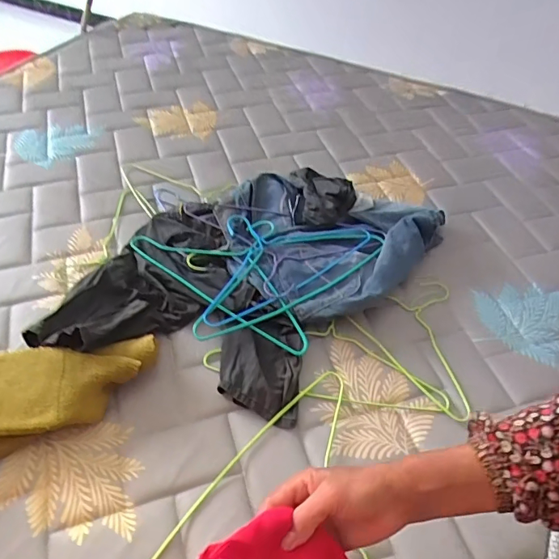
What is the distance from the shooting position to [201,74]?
1484 millimetres

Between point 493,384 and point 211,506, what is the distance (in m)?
0.532

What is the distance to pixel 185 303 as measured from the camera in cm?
84.7

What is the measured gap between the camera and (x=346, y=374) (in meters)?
0.807

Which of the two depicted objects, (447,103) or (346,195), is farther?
(447,103)

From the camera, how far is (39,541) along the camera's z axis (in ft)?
1.955

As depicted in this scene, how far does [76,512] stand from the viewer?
620 mm

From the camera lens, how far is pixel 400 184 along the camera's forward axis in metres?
1.231

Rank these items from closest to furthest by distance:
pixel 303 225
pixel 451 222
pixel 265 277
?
pixel 265 277, pixel 303 225, pixel 451 222

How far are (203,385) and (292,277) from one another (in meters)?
0.262

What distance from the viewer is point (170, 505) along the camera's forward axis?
0.636m

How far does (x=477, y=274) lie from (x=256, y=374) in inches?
21.68

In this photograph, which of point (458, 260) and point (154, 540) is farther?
point (458, 260)

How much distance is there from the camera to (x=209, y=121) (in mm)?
1315

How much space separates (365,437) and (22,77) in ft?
4.623

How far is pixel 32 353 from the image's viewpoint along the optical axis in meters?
0.731

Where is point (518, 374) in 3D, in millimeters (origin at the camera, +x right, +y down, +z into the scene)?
(436, 174, 849)

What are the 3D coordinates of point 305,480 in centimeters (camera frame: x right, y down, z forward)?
(2.2, 17.3, 39.0)

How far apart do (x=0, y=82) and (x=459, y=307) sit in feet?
4.605

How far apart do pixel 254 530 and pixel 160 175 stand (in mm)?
955

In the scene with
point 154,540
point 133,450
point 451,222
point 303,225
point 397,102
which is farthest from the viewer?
point 397,102

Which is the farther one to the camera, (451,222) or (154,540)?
(451,222)

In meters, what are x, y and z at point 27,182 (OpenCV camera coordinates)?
(-0.617, -0.235, 1.145)
